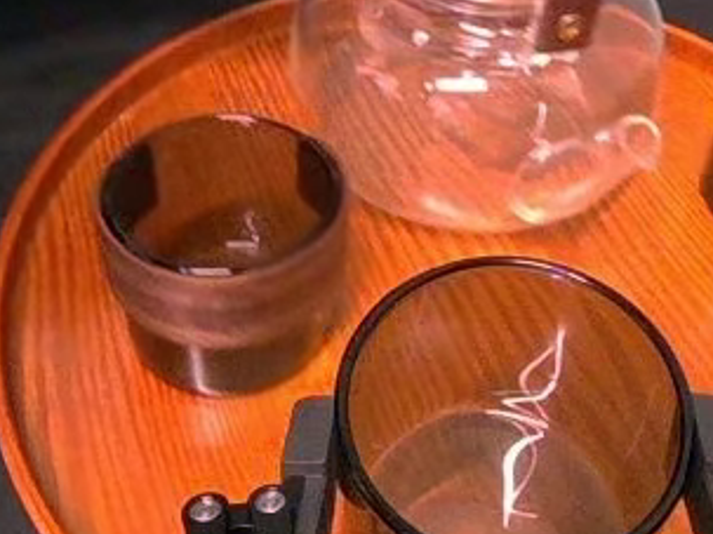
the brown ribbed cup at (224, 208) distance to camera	31.2 cm
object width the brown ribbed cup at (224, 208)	6.5 cm
